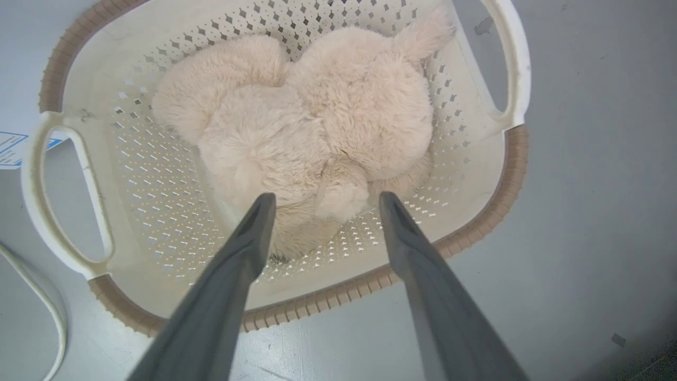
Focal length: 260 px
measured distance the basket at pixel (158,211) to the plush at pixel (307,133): 15.2 centimetres
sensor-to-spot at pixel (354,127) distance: 19.6 centimetres
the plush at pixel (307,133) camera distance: 19.5 centimetres
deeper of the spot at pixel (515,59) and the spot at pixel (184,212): the spot at pixel (184,212)
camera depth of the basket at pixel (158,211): 22.6 centimetres
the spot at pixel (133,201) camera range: 20.8 centimetres
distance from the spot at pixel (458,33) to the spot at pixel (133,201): 28.9 centimetres
